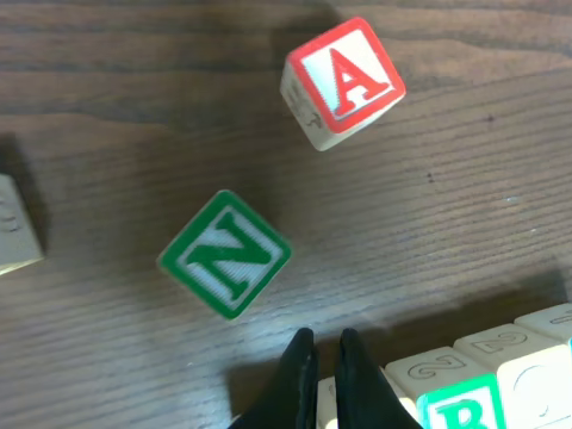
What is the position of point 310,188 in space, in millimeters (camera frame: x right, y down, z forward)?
(10, -10, 149)

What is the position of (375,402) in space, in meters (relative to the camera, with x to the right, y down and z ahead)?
(0.015, 0.031, 0.063)

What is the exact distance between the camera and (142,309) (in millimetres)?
142

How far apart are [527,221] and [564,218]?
0.063 feet

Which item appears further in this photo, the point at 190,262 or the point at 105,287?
the point at 105,287

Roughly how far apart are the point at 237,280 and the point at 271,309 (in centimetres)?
3.6

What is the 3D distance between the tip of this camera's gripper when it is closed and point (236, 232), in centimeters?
4.2

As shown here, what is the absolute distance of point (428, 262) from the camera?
0.503 ft

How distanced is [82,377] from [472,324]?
0.487 feet

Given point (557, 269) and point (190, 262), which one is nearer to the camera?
point (190, 262)

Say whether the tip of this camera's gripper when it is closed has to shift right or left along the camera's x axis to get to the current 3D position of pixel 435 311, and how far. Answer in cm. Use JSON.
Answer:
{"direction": "right", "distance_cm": 5.3}

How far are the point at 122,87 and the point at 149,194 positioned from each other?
39 millimetres

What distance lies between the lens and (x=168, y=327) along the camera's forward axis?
142 mm

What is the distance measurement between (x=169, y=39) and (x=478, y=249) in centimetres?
14.6

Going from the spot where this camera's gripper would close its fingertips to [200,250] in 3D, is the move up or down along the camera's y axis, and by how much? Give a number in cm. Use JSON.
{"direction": "up", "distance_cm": 2.3}

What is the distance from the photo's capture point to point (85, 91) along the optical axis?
142 millimetres

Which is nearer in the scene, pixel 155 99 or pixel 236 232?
pixel 236 232

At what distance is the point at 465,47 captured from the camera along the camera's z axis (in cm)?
15.8

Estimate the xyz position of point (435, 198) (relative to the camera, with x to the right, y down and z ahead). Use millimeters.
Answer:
(62, -7, 154)

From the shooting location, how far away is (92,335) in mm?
140

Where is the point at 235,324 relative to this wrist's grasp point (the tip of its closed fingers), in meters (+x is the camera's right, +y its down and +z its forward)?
(-0.027, 0.007, 0.050)

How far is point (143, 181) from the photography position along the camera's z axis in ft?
0.47

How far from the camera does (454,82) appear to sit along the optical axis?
0.514 ft

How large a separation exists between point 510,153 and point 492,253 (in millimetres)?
44

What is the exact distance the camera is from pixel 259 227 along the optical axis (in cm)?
11.7
